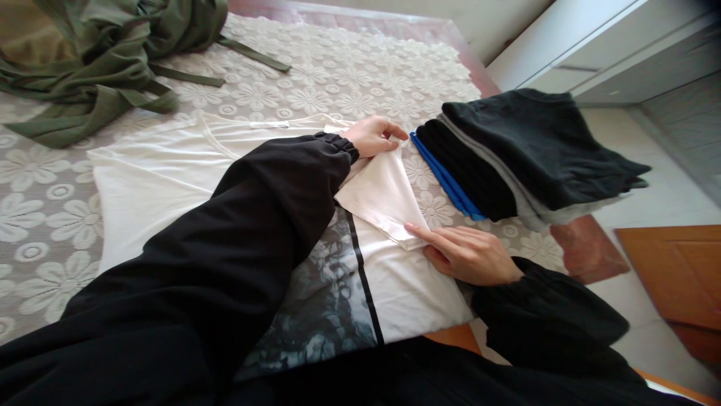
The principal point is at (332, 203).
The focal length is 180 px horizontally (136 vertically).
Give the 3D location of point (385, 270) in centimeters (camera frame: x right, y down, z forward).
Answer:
(7.8, 13.2, 25.9)

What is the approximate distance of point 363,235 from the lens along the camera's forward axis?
27.2 centimetres

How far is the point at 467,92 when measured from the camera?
0.437 meters

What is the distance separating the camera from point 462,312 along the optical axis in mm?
256

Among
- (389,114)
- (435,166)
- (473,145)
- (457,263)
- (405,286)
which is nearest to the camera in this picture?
(457,263)

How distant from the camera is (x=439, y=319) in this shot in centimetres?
24.8

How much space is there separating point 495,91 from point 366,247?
2.084 feet

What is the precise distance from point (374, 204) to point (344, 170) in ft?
0.331

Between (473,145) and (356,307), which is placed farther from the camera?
(473,145)

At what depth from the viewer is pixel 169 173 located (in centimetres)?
26.0

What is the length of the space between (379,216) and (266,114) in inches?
12.46

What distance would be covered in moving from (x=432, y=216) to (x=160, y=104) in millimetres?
509

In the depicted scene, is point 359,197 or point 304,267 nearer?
point 304,267

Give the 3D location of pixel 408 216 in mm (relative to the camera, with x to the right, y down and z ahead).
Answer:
(122, 30, 286)

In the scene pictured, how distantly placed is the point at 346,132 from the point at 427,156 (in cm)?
17.6

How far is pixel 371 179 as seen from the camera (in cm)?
29.6

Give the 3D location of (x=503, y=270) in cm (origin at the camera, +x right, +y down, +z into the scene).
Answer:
(21.6, 11.5, 22.3)

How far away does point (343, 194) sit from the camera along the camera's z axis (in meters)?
0.282

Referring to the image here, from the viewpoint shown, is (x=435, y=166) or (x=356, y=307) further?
(x=435, y=166)

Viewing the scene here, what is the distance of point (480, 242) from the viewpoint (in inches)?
8.74

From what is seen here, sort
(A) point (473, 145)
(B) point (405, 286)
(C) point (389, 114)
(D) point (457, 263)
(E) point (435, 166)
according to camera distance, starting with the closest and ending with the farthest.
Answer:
1. (D) point (457, 263)
2. (B) point (405, 286)
3. (A) point (473, 145)
4. (E) point (435, 166)
5. (C) point (389, 114)

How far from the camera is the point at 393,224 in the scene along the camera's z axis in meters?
0.280

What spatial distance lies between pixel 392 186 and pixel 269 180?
20.3 centimetres
